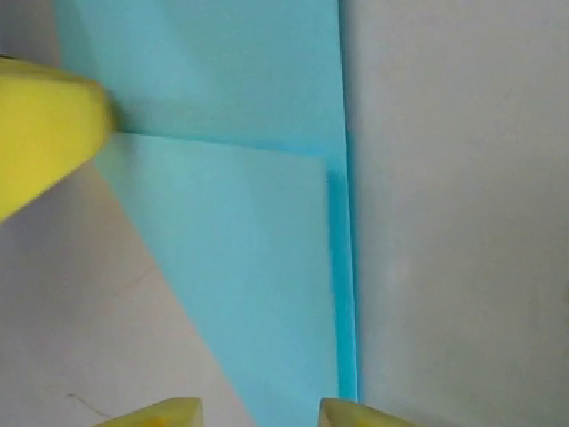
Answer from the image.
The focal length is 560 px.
(1) The spot at pixel (521, 280) closer than 5.4 cm to the lens? Return a boolean.
Solution: False
(2) Between the spot at pixel (409, 144) and the spot at pixel (208, 360), which is further from where the shot was taken?
Solution: The spot at pixel (208, 360).
(3) Assess if the spot at pixel (155, 44) is at a larger distance from the camera than the spot at pixel (511, 79). Return a boolean.
Solution: True
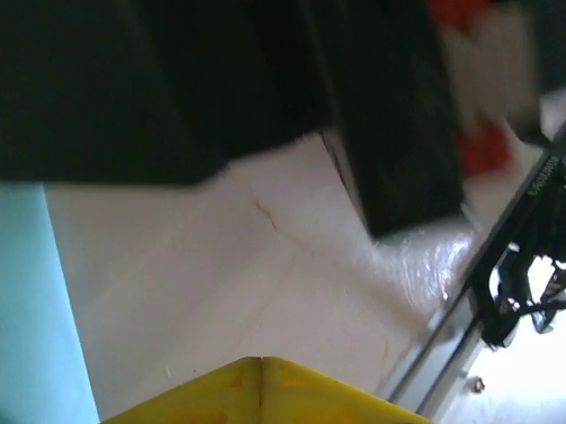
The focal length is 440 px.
(4) The spot at pixel (233, 274) closer than 10 cm to the lens? Return a boolean.
Solution: False
(5) Between the spot at pixel (80, 337) and the spot at pixel (339, 217), which is further from where the shot was taken?
Solution: The spot at pixel (339, 217).
(6) Assess if the spot at pixel (35, 355) is at a larger distance from the camera than the spot at pixel (338, 316). Return a boolean.
Solution: False
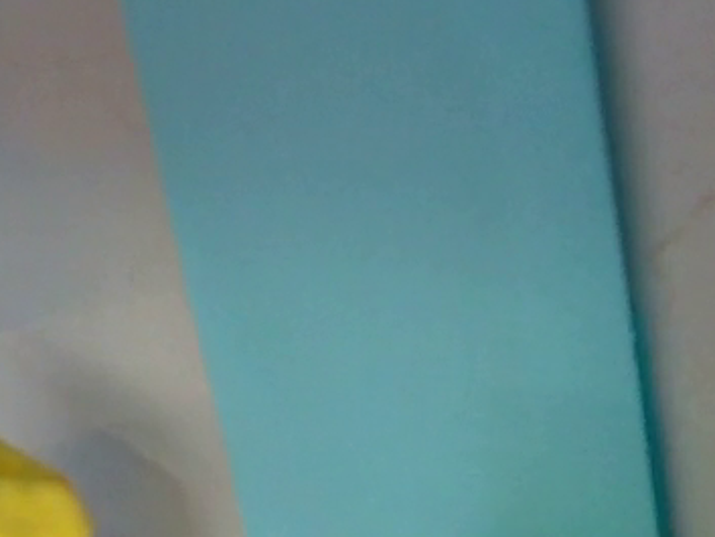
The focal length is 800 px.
(7) The spot at pixel (329, 213) closer than 5 cm to the lens? Return a boolean.
Solution: False
(8) Between the spot at pixel (1, 323) and the spot at pixel (148, 497), which is further from where the shot was taken?
Solution: The spot at pixel (1, 323).
(9) Assess if the spot at pixel (106, 483) is at a larger distance from the camera than the spot at pixel (385, 396). Return a boolean.
Solution: True
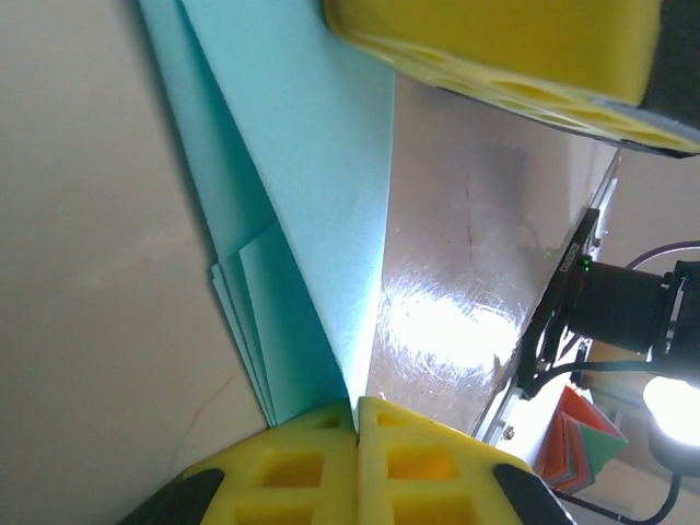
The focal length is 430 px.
(10) The spot at pixel (373, 466) closer than 11 cm to the lens? Return a boolean.
Solution: True
(11) Between the spot at pixel (649, 485) and the spot at pixel (321, 396), which is further from where the shot was taken?
Solution: The spot at pixel (649, 485).
(12) Assess if the spot at pixel (579, 455) is at a larger distance from the camera than the spot at pixel (475, 148). Return a boolean.
Solution: True
